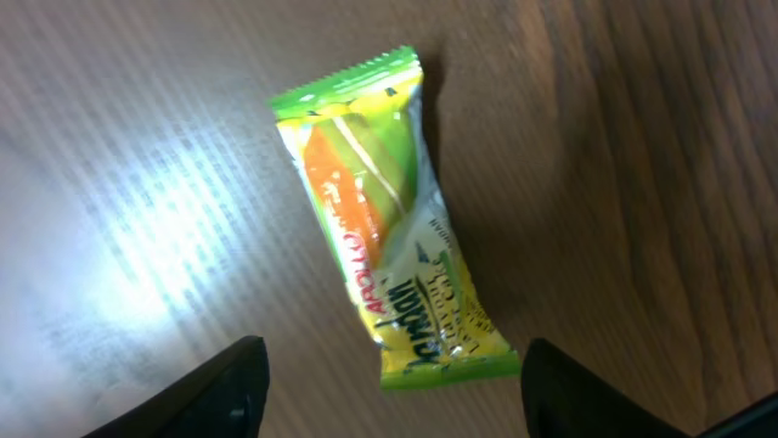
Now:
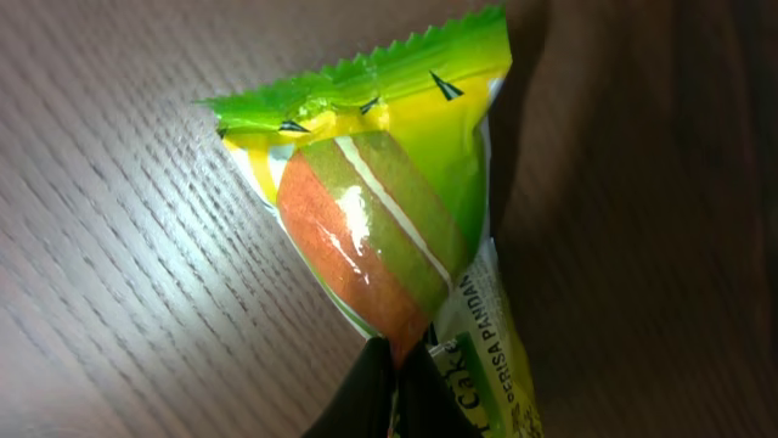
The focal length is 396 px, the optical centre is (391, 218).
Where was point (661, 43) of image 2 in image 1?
[544, 74]
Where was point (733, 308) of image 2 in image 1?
[603, 246]
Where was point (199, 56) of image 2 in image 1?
[261, 71]
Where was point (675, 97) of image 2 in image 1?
[555, 107]
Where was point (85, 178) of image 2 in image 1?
[178, 148]
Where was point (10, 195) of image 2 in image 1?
[124, 158]
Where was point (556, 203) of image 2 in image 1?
[485, 172]
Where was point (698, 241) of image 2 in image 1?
[576, 199]
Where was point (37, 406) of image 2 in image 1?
[119, 315]
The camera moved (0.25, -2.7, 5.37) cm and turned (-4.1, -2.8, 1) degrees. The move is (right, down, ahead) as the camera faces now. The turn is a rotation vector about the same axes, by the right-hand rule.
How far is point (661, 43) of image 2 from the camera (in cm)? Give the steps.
Same point in image 1: (544, 74)
Lens distortion: small
Corrected for the turn = (544, 74) rotated by (4.1, 2.8, -1) degrees = (569, 35)
Disparity in x = 569 − 661 = -92 px
Pixels from centre = 569 − 391 = 178 px
Depth = (focal length × move right − pixels from centre × move ahead) ÷ disparity = (396 × 0.25 − 178 × 5.37) ÷ (-92) = (99 − 955.86) ÷ (-92) = -856.86 ÷ (-92) = 9.3 cm
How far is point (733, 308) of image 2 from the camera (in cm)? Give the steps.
Same point in image 1: (603, 246)
Lens distortion: small
Corrected for the turn = (603, 246) rotated by (4.1, 2.8, -1) degrees = (628, 214)
Disparity in x = 628 − 733 = -105 px
Pixels from centre = 628 − 391 = 237 px
Depth = (focal length × move right − pixels from centre × move ahead) ÷ disparity = (396 × 0.25 − 237 × 5.37) ÷ (-105) = (99 − 1272.69) ÷ (-105) = -1173.69 ÷ (-105) = 11.2 cm
